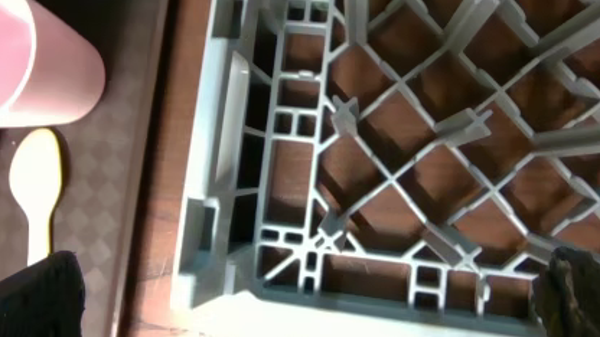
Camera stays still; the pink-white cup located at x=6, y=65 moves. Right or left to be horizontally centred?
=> right
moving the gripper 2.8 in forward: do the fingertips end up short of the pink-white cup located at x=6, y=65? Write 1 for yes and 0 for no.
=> 1
